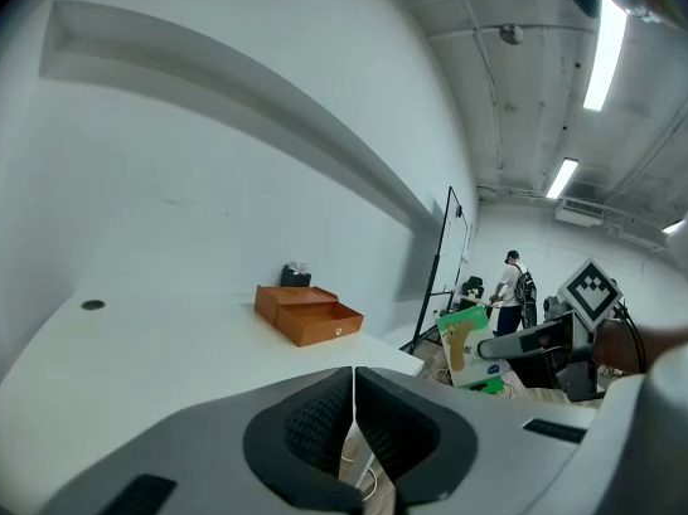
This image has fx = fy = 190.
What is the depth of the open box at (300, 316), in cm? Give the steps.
True size ≈ 39.0 cm
Edges: (261, 316), (362, 316)
Size in the image = 362 - 261 = 101 px
Distance from the camera = focal length × true size / size in the image = 190 × 39.0 / 101 = 73.4 cm
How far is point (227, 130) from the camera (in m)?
0.565
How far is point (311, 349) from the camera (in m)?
0.550
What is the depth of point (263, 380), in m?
0.367
